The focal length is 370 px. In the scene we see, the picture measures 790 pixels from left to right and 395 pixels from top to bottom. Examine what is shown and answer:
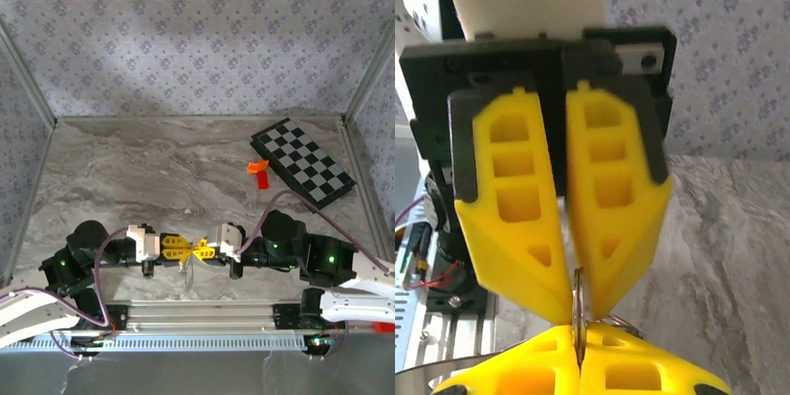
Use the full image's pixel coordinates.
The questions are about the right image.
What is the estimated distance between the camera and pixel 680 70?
70.7cm

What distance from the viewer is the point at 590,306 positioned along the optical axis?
8.8 centimetres

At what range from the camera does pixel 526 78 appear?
0.117m

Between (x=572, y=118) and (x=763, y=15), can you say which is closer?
(x=572, y=118)

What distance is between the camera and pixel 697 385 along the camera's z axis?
0.063 meters

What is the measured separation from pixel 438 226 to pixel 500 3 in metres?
0.317

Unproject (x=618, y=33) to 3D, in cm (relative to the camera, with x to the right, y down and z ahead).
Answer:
(0.9, -6.0, 13.4)

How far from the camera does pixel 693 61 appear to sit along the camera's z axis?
2.290 ft

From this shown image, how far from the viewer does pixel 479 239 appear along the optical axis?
0.297 ft

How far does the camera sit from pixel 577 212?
9.5 cm

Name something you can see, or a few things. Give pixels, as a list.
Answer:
- keyring (576, 304)

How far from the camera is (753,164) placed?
0.803 m

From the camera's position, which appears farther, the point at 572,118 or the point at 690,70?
the point at 690,70

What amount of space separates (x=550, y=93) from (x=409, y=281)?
39.7cm

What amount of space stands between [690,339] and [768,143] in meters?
0.579

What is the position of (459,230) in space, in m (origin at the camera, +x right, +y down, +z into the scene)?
(-0.152, 0.037, 0.409)

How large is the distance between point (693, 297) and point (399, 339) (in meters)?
0.373

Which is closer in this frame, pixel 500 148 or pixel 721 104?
pixel 500 148
